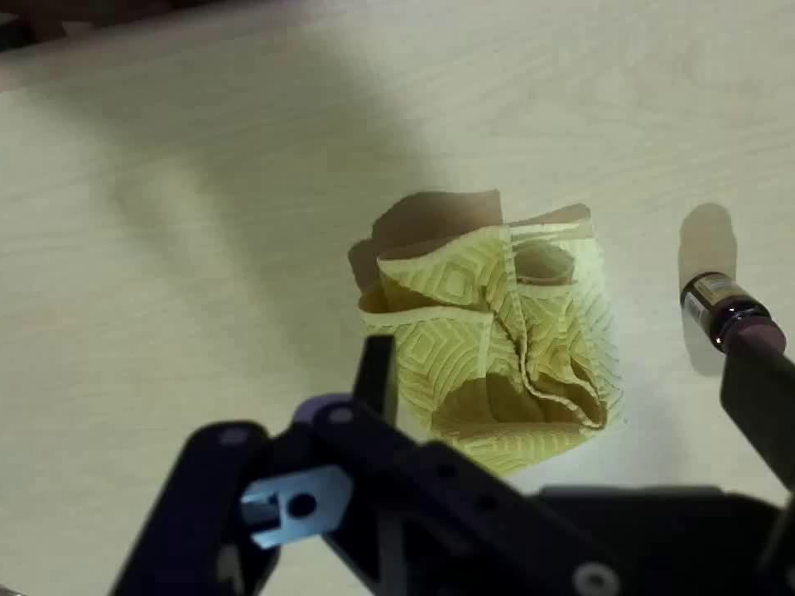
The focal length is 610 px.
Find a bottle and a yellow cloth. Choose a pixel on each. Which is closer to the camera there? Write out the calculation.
Bottle: at (731, 315), depth ≈ 44.6 cm
Yellow cloth: at (489, 300), depth ≈ 49.5 cm
Depths: 44.6 < 49.5
Closer: bottle
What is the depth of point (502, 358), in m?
0.51
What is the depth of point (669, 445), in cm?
58.1
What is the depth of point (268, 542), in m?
0.11
